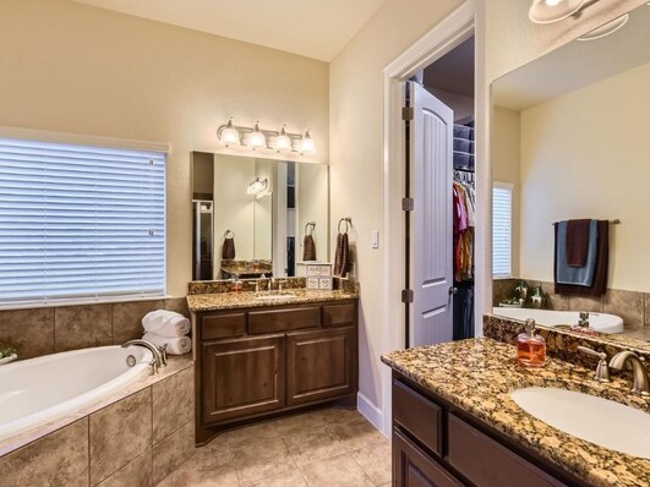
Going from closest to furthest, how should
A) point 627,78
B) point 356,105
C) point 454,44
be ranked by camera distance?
point 627,78 < point 454,44 < point 356,105

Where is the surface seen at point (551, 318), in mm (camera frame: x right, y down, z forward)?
(862, 286, 1331)

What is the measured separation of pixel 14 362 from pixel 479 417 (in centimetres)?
254

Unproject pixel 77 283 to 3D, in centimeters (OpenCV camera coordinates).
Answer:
(-169, 27, 246)

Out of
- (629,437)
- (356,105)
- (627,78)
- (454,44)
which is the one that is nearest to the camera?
(629,437)

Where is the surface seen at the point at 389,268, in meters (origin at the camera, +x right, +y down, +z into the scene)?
(0.42, 0.16, 2.28)

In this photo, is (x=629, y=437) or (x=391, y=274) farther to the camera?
(x=391, y=274)

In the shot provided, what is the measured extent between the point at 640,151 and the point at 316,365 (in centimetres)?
214

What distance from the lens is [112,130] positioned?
2.52m

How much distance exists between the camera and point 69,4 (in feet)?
7.95

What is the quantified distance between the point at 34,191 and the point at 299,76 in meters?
2.13

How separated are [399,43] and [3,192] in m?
2.65

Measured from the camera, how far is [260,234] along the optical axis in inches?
116

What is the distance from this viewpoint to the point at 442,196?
8.38 feet

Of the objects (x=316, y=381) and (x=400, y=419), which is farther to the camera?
(x=316, y=381)

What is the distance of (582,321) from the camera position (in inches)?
48.5

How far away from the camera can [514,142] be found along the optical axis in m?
1.46

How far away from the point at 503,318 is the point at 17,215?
2880 millimetres

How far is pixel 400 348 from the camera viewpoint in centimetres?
228

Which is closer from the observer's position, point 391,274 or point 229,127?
point 391,274

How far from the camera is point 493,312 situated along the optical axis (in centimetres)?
153

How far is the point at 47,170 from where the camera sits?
7.79 feet

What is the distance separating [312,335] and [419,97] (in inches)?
70.3
